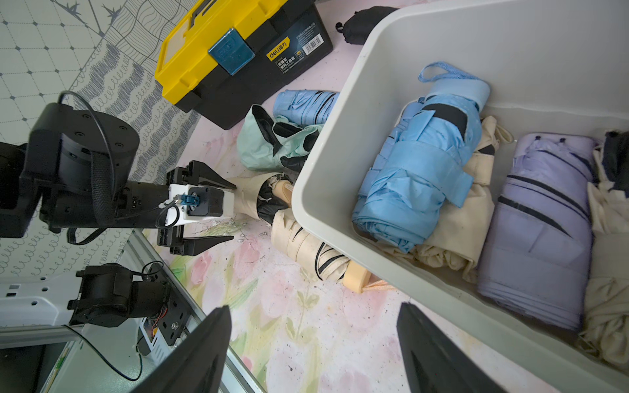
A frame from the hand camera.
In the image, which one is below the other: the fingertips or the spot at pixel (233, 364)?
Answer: The spot at pixel (233, 364) appears below the fingertips in the image.
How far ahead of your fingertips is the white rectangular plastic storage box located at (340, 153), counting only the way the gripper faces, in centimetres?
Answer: Roughly 15.2 cm.
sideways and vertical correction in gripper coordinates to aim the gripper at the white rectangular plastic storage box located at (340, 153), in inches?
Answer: Move 1.1 in to the right and 0.9 in up.
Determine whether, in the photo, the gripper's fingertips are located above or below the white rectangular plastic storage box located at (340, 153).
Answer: In the photo, the gripper's fingertips are below the white rectangular plastic storage box located at (340, 153).
